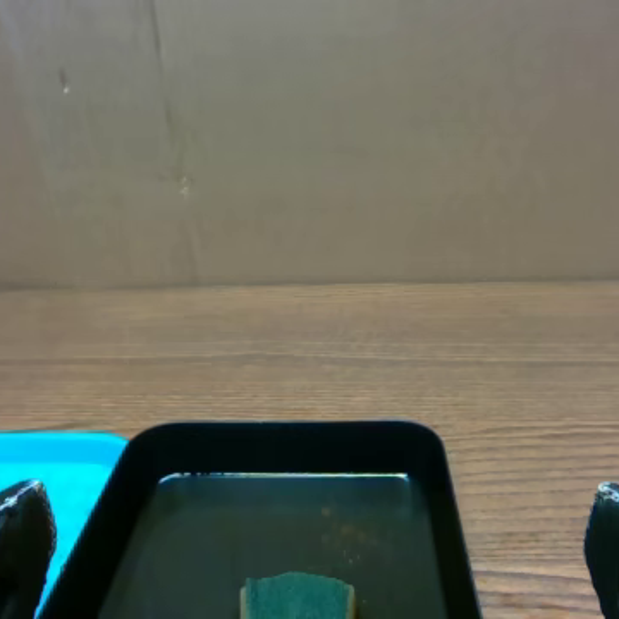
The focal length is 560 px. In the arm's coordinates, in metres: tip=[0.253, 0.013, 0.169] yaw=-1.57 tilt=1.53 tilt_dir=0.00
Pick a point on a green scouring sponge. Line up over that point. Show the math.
Green scouring sponge: at (305, 587)
Where the gripper would land: below the picture
Gap right in the picture ≈ -0.012 m
Gap up in the picture ≈ 0.099 m
Picture right, in the arm's axes = (cos(yaw), sin(yaw)) = (cos(-1.57), sin(-1.57)) = (0.001, -1.000)
Picture up, in the arm's axes = (-sin(yaw), cos(yaw)) = (1.000, 0.001)
Move = gap right × picture right + gap up × picture up = -0.012 × (0.001, -1.000) + 0.099 × (1.000, 0.001) = (0.099, 0.012) m
Target = tip + move = (0.253, 0.013) + (0.099, 0.012) = (0.352, 0.025) m
Length of the move = √(0.099² + 0.012²) = 0.100 m
Lined up already (within 0.02 m)? 0.100 ≥ 0.02, so no
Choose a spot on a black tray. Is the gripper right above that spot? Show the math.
Black tray: at (239, 501)
Where the gripper would land: below the picture
Gap right in the picture ≈ -0.056 m
Gap up in the picture ≈ 0.180 m
Picture right, in the arm's axes = (cos(yaw), sin(yaw)) = (cos(-1.57), sin(-1.57)) = (0.001, -1.000)
Picture up, in the arm's axes = (-sin(yaw), cos(yaw)) = (1.000, 0.001)
Move = gap right × picture right + gap up × picture up = -0.056 × (0.001, -1.000) + 0.180 × (1.000, 0.001) = (0.180, 0.056) m
Target = tip + move = (0.253, 0.013) + (0.180, 0.056) = (0.433, 0.069) m
Length of the move = √(0.180² + 0.056²) = 0.189 m
Lined up (within 0.02 m)? 0.189 ≥ 0.02, so no
